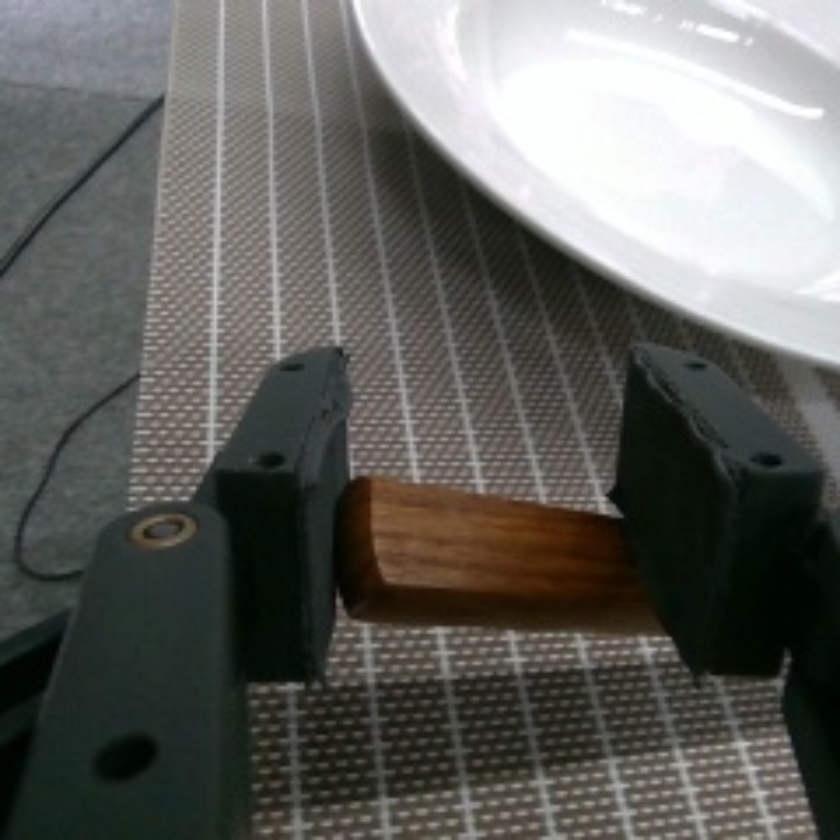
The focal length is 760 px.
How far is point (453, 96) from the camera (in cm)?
17.4
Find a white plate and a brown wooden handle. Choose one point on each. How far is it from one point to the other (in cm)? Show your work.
White plate: pixel (740, 148), depth ≈ 24.6 cm
Brown wooden handle: pixel (456, 558), depth ≈ 9.2 cm
Gap across the image ≈ 14.2 cm
Depth gap = 24.6 - 9.2 = 15.4 cm
Total distance = √(gap across the image² + depth gap²) = √(14.2² + 15.4²) = 20.9 cm
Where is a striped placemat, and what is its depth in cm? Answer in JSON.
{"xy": [477, 733], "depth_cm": 12.2}
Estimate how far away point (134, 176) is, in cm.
112.8
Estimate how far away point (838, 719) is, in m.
0.072
